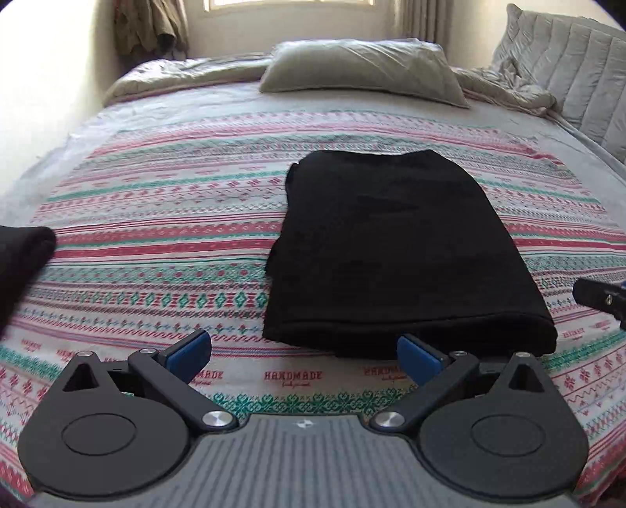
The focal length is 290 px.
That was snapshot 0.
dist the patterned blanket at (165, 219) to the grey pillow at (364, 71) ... 710 millimetres.
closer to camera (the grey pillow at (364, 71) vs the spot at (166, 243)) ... The spot at (166, 243).
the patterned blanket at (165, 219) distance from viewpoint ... 306 millimetres.
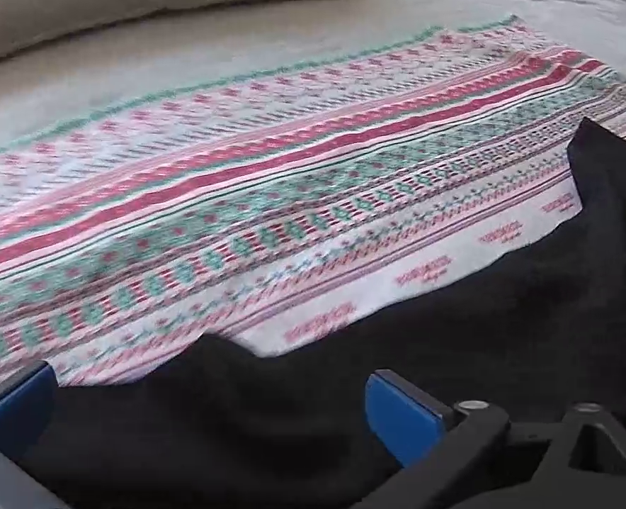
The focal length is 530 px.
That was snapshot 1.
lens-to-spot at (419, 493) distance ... 71 millimetres.
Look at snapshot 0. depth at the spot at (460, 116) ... 629 millimetres.
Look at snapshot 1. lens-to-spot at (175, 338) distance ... 244 millimetres.
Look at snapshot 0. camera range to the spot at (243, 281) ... 246 millimetres.
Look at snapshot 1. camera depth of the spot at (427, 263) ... 292 millimetres.
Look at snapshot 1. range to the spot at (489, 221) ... 323 millimetres.
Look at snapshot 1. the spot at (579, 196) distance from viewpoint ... 347 millimetres.
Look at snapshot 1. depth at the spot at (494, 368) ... 225 millimetres.
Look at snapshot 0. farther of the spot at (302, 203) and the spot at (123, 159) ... The spot at (123, 159).
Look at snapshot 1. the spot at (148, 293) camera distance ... 264 millimetres.
